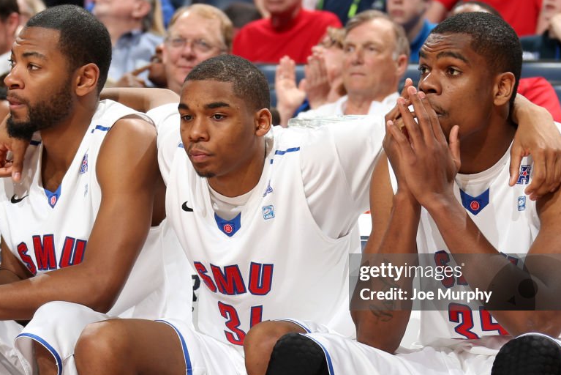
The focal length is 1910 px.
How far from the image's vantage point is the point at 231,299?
18.7 feet

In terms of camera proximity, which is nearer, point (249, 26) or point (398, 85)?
point (398, 85)

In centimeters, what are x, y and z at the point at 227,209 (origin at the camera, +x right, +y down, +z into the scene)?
(-16, 7, 575)

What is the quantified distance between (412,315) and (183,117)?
116 centimetres

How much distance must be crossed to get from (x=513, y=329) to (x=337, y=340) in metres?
0.46

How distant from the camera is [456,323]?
214 inches

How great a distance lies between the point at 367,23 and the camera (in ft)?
31.0

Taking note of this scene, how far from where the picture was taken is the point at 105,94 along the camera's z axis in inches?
284

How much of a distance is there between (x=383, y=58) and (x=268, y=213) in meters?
3.83

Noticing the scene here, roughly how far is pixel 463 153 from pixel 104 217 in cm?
109

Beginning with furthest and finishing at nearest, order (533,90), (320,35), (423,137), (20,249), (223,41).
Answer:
1. (320,35)
2. (223,41)
3. (533,90)
4. (20,249)
5. (423,137)

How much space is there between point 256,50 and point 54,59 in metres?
6.87

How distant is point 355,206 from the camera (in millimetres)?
5782

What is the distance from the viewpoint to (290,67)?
10199mm

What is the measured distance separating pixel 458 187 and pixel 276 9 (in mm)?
7234

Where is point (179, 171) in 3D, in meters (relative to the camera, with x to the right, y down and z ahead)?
(-0.31, -0.05, 5.78)

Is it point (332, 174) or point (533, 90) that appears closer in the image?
point (332, 174)

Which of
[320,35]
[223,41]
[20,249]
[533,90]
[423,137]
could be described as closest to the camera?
[423,137]

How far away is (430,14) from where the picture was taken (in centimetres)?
1294

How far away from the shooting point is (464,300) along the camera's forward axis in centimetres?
537

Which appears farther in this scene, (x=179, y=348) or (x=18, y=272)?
(x=18, y=272)

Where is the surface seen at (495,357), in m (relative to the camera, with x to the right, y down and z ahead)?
(0.54, 0.42, 4.78)

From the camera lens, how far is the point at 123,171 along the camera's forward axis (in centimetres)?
582
